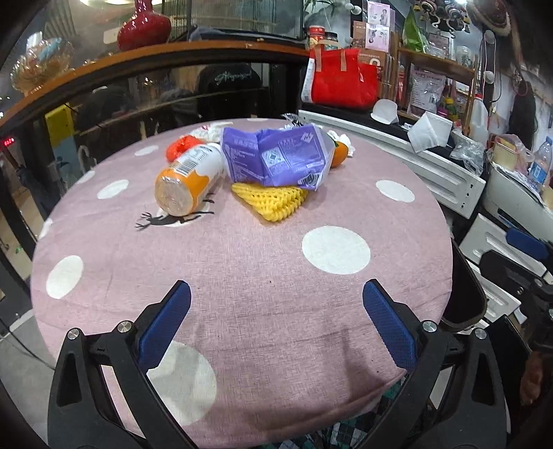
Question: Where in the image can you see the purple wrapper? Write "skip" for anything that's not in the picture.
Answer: x=277, y=155

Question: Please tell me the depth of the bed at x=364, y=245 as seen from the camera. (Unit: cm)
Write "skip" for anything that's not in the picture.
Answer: skip

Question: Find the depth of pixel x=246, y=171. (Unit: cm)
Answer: Around 25.0 cm.

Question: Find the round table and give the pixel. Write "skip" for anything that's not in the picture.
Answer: x=242, y=276

